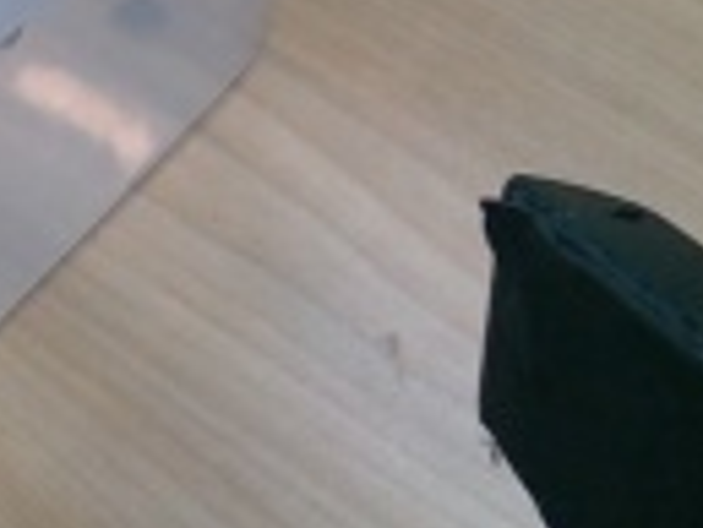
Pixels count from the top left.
| greater camera distance (the spot at pixel (623, 84), the spot at pixel (591, 432)) | The spot at pixel (623, 84) |
| camera proximity the spot at pixel (662, 329) vs the spot at pixel (444, 307) | The spot at pixel (662, 329) |
| distant one of the spot at pixel (302, 274), the spot at pixel (509, 438) | The spot at pixel (302, 274) |
